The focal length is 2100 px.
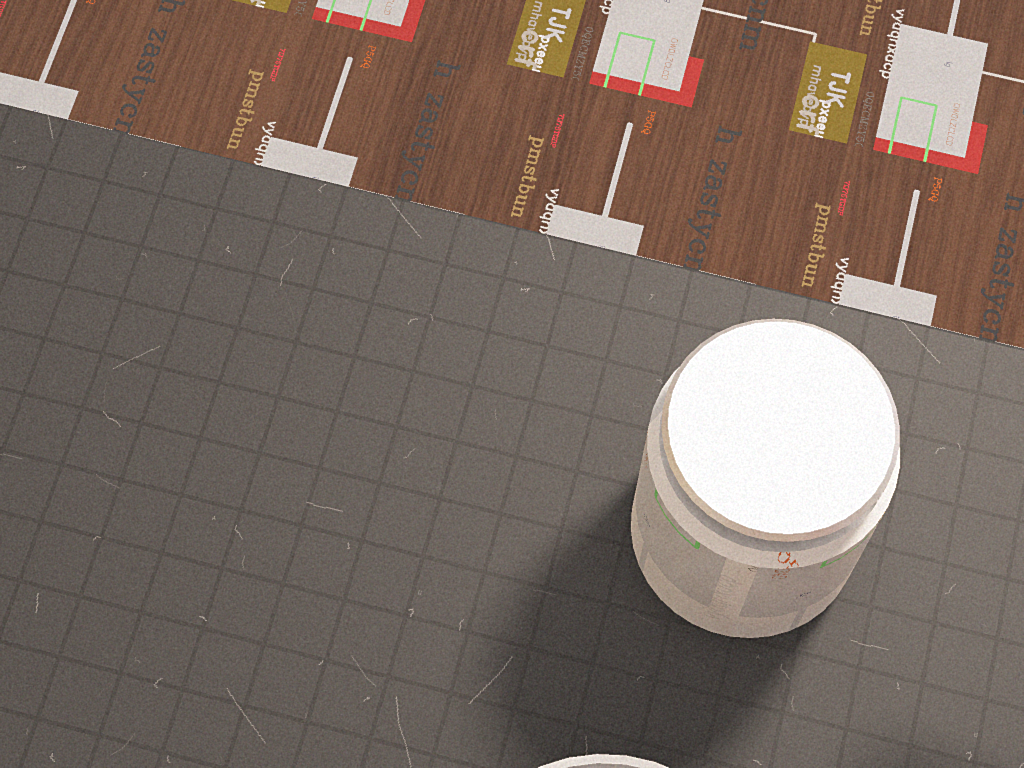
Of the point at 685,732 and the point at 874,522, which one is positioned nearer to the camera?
the point at 874,522

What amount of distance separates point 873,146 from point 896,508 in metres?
0.99

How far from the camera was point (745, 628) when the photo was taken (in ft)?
2.41

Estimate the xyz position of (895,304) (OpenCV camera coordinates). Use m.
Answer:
(0.304, -0.063, 1.664)

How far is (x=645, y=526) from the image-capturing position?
28.30 inches

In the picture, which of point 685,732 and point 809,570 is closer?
point 809,570

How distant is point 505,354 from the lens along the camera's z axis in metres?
0.79

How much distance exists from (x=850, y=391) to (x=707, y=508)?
61mm

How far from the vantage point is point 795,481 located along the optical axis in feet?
2.16

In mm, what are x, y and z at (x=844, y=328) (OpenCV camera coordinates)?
(126, -21, 798)

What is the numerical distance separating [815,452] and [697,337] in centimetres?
14.2

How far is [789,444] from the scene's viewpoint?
0.66 m

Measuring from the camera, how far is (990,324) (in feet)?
5.44

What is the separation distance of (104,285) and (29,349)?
0.123 ft

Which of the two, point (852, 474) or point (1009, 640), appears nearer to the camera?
point (852, 474)

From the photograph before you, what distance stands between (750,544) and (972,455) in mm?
155

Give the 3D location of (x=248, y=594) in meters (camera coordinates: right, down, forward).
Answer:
(-0.095, 0.076, 0.756)

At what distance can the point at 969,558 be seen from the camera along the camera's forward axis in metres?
0.76

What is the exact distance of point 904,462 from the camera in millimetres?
778

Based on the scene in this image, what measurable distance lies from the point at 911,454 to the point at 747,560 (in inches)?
5.37

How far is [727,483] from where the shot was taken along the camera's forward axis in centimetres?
65.8
